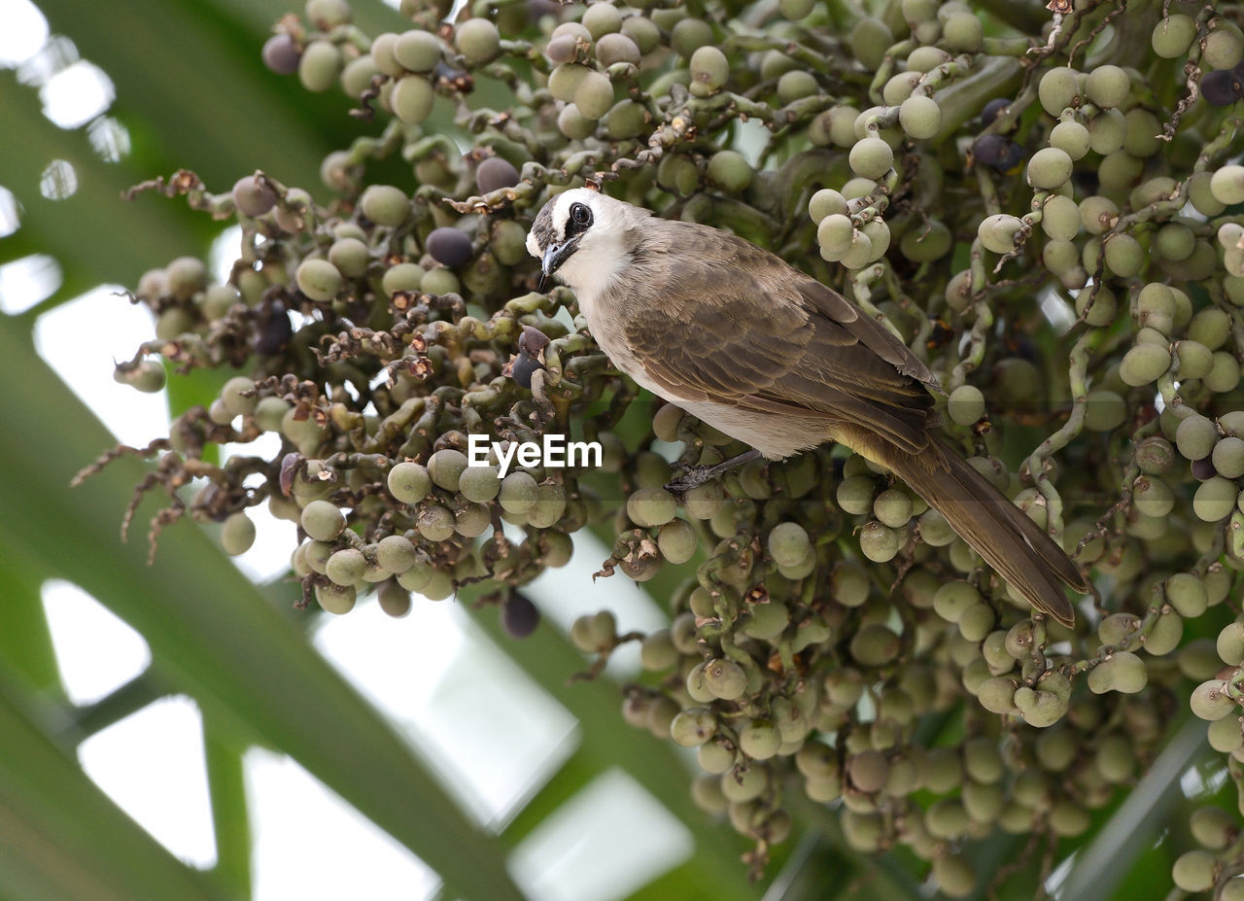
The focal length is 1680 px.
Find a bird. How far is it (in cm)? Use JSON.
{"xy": [780, 367], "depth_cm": 49.0}
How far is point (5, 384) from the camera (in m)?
0.568
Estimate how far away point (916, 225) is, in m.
0.499
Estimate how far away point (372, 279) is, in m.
0.524
